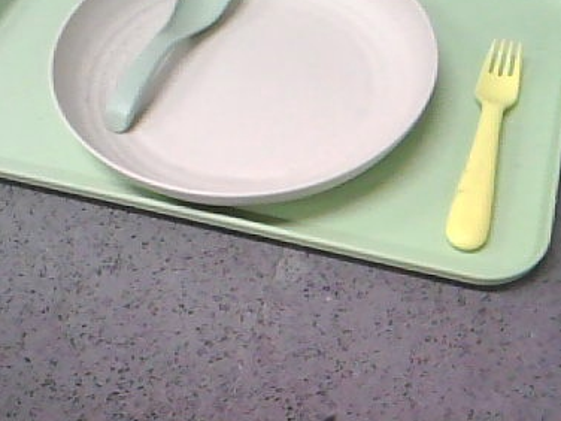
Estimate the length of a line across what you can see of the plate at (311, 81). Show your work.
True span ≈ 21.8 cm
Edge pixels: (51, 80), (434, 80)
Apparent span = 434 - 51 = 383 px
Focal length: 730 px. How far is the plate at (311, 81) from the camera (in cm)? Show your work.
Distance from the camera = focal length × true span / apparent span = 730 × 21.8 / 383 = 41.6 cm
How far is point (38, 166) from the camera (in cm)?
42.1
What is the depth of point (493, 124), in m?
0.427
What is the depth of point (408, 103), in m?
0.427
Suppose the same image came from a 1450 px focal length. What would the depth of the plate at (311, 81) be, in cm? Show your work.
Distance from the camera = focal length × true span / apparent span = 1450 × 21.8 / 383 = 82.5 cm
